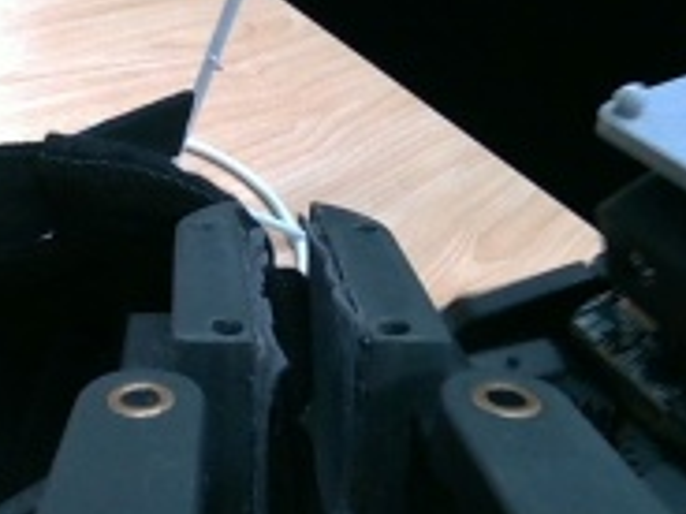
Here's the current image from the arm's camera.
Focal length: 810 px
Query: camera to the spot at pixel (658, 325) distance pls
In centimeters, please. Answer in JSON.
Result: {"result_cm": 18.7}
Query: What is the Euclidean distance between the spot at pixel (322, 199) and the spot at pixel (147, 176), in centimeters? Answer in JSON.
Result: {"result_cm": 29.8}
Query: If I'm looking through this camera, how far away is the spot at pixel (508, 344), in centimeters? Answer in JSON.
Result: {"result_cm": 20.1}
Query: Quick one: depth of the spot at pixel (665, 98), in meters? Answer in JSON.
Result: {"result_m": 0.178}
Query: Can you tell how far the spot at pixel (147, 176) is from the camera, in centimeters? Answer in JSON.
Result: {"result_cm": 13.7}
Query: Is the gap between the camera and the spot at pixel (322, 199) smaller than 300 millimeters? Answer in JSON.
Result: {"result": false}
